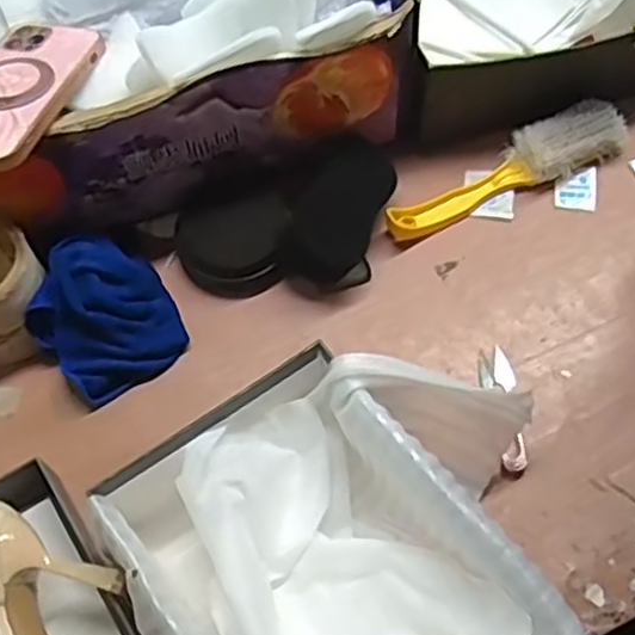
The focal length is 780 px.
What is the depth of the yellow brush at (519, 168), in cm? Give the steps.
Opposite edges: (386, 220), (624, 118)
Actual size across the line of sight ≈ 22.6 cm
Size in the image = √((624 − 386)² + (220 − 118)²) = 259 px
Depth = focal length × actual size / size in the image = 780 × 22.6 / 259 = 68.1 cm
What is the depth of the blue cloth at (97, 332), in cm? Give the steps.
Opposite edges: (52, 246), (151, 380)
Actual size across the line of sight ≈ 13.0 cm
Size in the image = √((151 − 52)² + (380 − 246)²) = 167 px
Depth = focal length × actual size / size in the image = 780 × 13.0 / 167 = 60.7 cm
